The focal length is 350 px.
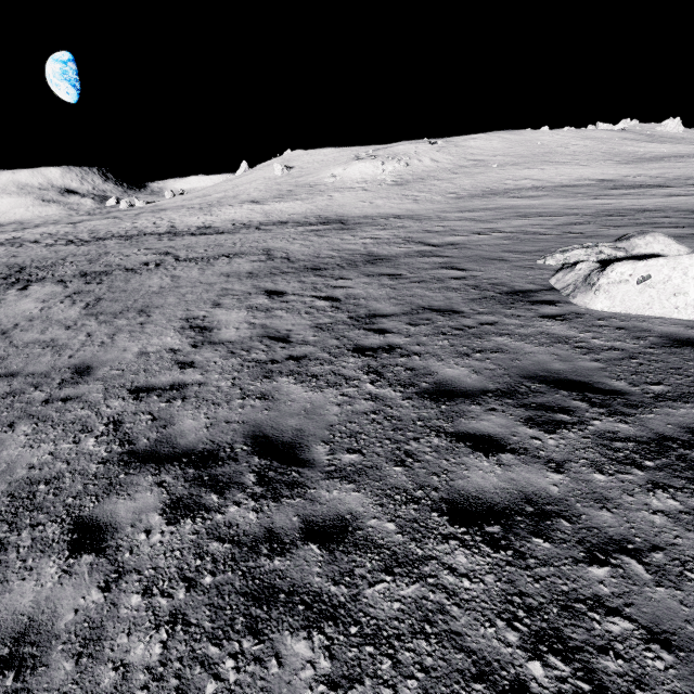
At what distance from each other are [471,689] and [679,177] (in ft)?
150

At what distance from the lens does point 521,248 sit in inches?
554

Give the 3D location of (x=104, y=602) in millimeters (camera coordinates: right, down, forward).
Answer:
(-1893, 1995, 2711)

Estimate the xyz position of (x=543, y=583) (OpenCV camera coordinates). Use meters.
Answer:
(1.37, 1.66, 2.42)

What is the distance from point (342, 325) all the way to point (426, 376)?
3.22 meters

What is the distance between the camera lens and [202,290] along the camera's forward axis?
505 inches

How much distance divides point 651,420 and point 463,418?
2.02 m

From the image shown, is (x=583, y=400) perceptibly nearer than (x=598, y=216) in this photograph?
Yes

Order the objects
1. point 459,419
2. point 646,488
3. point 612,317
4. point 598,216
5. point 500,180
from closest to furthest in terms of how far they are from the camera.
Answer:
point 646,488
point 459,419
point 612,317
point 598,216
point 500,180

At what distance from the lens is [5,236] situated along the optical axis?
153ft

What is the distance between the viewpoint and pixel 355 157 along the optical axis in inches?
2243

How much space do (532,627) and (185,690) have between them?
2.18 metres

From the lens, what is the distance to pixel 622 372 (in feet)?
16.4

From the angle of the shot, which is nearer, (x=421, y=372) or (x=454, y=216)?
(x=421, y=372)

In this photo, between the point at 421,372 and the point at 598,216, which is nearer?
the point at 421,372

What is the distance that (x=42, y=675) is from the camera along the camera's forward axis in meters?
2.29

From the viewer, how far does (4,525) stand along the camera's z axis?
363cm

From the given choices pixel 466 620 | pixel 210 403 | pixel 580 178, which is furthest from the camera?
pixel 580 178

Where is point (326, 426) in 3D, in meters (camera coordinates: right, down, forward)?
(-0.27, 1.06, 4.61)

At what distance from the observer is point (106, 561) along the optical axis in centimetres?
306

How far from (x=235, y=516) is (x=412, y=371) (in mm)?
3503

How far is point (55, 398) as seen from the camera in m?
6.34

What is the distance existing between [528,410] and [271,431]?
132 inches
